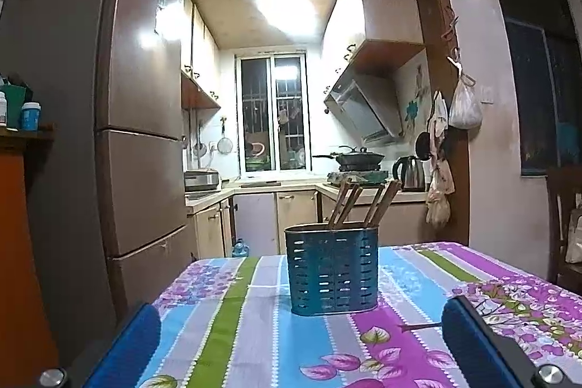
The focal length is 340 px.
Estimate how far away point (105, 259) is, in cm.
83.6
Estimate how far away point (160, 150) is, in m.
1.116
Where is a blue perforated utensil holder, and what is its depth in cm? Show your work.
Position in the image: (332, 267)
Edge pixels: (288, 271), (377, 264)
Apparent size = sqrt((377 - 288)^2 + (271 - 264)^2) = 89 px
Actual size: about 14.6 cm
Depth = focal length * actual size / apparent size = 340 * 14.6 / 89 = 55.8 cm
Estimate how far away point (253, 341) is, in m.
0.463
